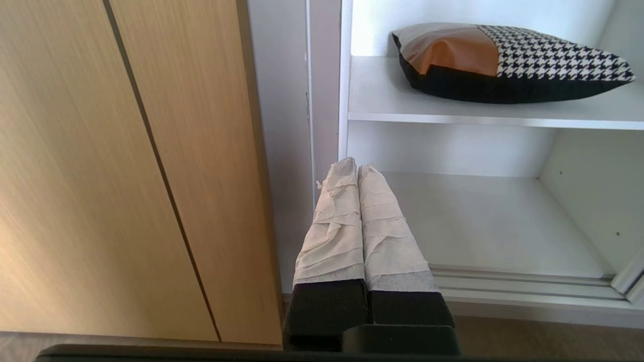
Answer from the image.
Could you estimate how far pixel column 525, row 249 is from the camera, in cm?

98.2 centimeters

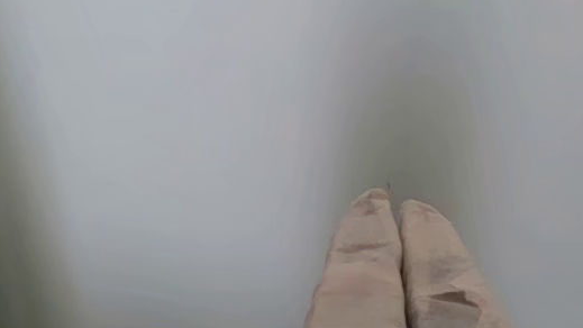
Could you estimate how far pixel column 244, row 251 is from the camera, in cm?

67.7 centimeters

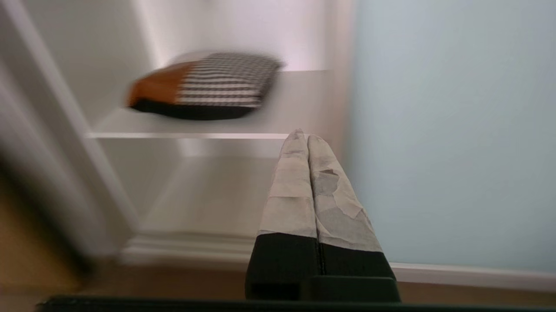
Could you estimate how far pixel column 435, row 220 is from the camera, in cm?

81.6 centimeters

